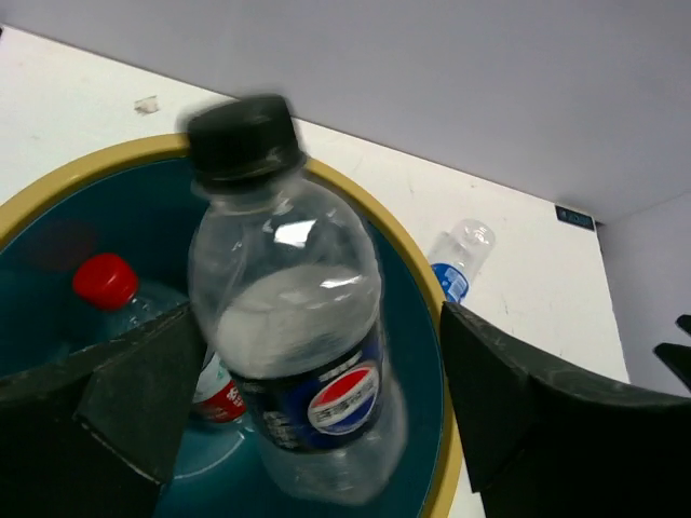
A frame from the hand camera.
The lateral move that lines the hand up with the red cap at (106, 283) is 13 centimetres to the left.
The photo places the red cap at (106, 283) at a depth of 24 centimetres.
